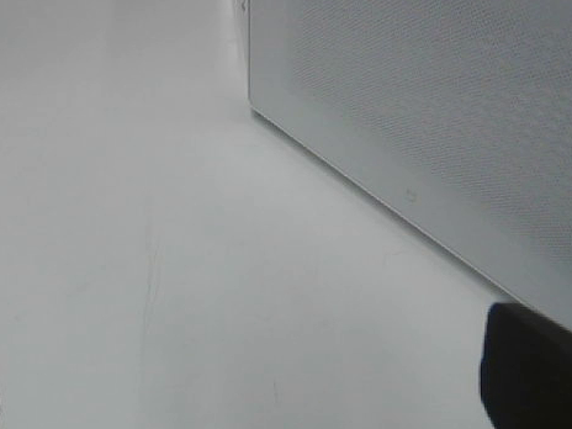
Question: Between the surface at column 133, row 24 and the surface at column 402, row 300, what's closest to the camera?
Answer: the surface at column 402, row 300

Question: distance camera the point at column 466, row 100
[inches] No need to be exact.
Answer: 14 inches

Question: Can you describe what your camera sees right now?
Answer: I see a mostly bare, pale surface with a few faint marks on it. A light grey panel with a finely textured, darker grey area runs diagonally across the upper right. A dark, blurry shape, probably part of my gripper, pokes in at the lower right edge.

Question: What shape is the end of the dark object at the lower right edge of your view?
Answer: Its end is rounded.

